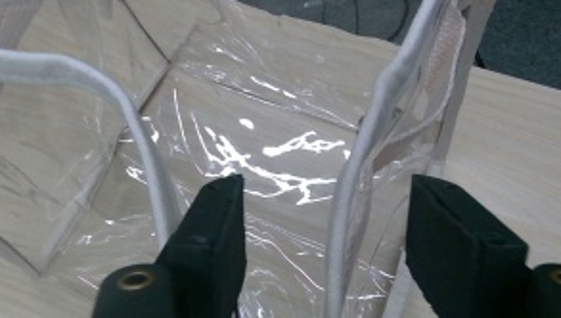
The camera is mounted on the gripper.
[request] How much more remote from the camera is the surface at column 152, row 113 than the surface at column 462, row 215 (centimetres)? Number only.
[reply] 27.1
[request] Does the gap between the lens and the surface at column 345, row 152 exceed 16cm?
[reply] Yep.
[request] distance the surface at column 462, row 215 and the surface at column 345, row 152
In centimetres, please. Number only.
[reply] 24.4
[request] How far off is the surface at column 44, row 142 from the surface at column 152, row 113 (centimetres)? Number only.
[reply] 8.9
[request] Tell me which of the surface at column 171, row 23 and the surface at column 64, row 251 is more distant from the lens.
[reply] surface at column 171, row 23
